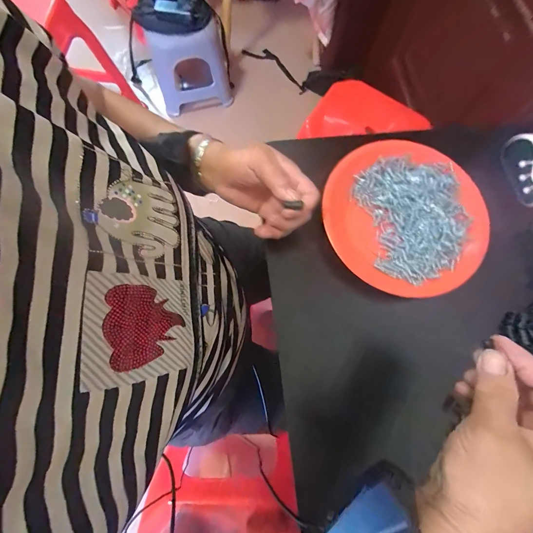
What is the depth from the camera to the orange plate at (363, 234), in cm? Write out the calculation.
Edges: (322, 219), (490, 219)
Actual span across the view ≈ 20.5 cm
Apparent span = 490 − 322 = 168 px
Focal length ≈ 270 px
Distance = focal length × actual span ÷ apparent span = 270 × 20.5 ÷ 168 = 32.9 cm
